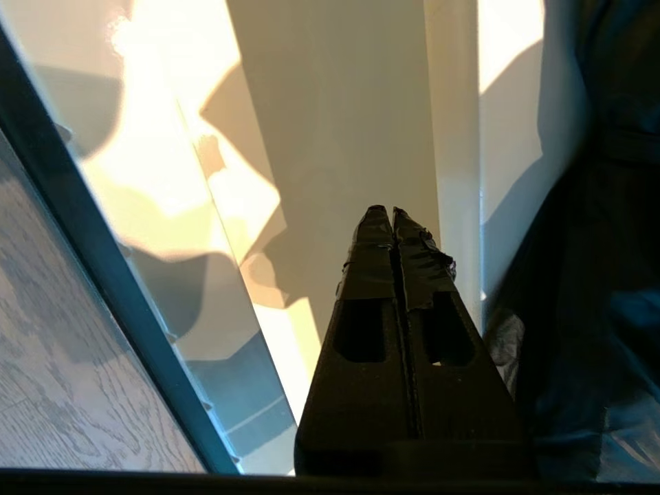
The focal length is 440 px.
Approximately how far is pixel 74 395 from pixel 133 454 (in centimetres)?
12.9

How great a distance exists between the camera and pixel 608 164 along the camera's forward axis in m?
0.123

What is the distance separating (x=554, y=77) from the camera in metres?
0.120

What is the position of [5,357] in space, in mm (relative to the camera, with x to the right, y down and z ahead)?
(-331, 113, 464)

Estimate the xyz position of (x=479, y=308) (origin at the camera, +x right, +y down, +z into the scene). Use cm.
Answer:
(5.2, 2.1, 15.1)

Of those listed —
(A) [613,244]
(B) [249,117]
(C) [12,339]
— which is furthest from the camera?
(C) [12,339]

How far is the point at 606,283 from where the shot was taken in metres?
0.121

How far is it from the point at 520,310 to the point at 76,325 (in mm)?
488

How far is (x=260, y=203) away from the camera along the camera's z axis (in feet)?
0.754

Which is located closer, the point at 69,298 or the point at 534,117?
the point at 534,117

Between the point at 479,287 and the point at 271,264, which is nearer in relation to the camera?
the point at 479,287

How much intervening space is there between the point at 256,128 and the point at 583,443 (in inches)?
7.07

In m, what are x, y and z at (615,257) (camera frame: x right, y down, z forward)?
(0.079, 0.003, 0.118)

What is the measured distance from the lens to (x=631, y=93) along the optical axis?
108mm

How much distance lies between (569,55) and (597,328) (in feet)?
0.256

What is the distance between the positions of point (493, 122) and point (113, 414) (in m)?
0.588

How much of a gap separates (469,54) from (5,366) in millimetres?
542

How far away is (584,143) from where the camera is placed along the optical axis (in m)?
0.141

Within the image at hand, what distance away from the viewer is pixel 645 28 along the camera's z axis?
0.322 ft

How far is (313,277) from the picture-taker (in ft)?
0.848

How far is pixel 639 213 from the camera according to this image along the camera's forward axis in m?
0.113

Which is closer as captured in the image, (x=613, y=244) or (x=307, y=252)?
(x=613, y=244)

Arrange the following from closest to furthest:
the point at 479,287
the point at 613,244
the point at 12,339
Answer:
the point at 613,244 < the point at 479,287 < the point at 12,339
